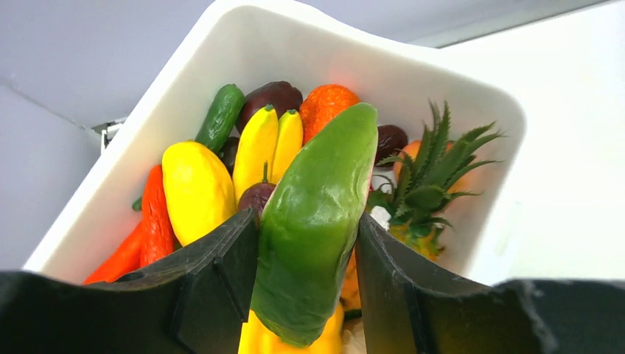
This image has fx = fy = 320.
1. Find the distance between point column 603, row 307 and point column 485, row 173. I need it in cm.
About 23.5 cm apart.
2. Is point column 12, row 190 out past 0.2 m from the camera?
yes
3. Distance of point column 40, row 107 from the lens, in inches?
16.6 in.
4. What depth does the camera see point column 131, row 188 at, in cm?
Around 30.2 cm.
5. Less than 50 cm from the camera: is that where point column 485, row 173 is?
yes
